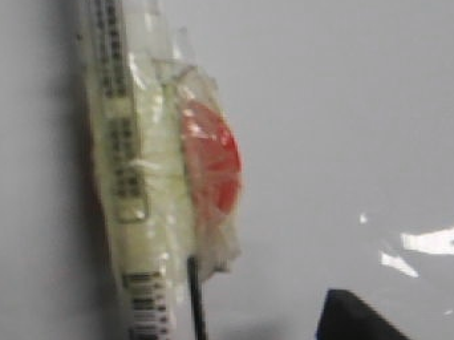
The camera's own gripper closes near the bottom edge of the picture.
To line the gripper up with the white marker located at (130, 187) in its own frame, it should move 0.002 meters left and 0.025 meters up.
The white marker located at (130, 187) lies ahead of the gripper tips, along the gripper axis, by 0.006 meters.
